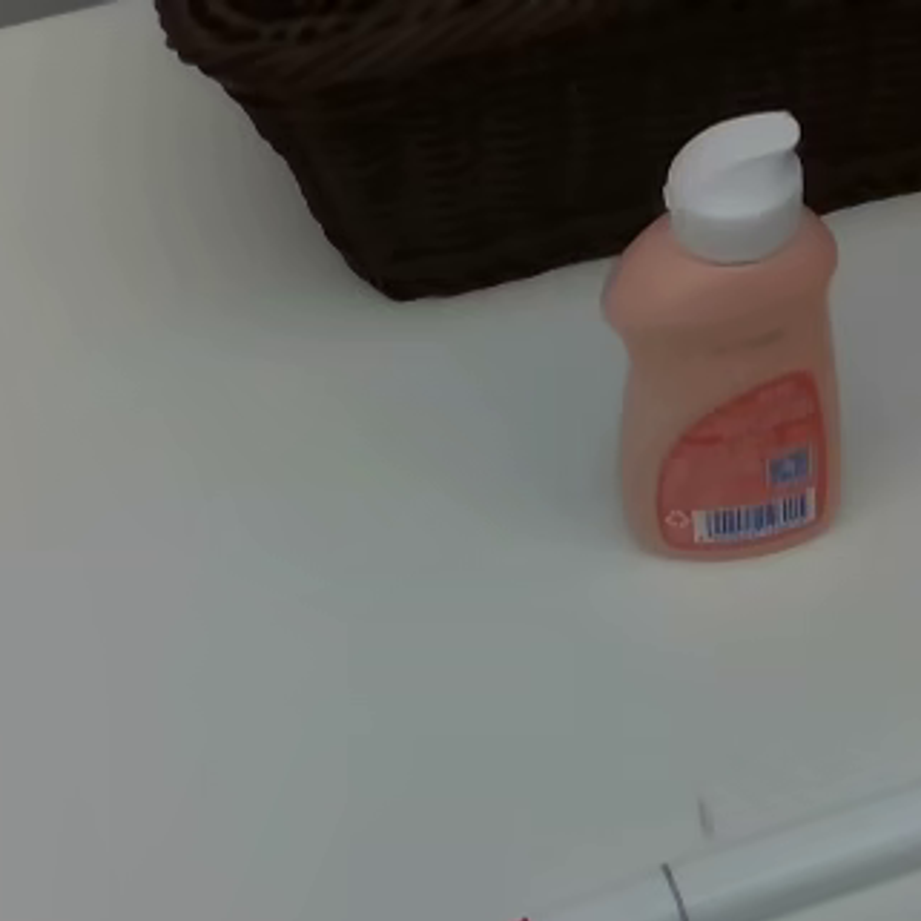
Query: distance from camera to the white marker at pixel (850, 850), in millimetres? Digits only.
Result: 384
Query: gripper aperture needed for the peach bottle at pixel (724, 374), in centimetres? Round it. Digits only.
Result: 5
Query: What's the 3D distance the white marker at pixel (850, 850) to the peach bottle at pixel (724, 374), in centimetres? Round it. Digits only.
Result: 11
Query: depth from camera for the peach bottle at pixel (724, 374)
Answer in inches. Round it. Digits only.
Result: 16
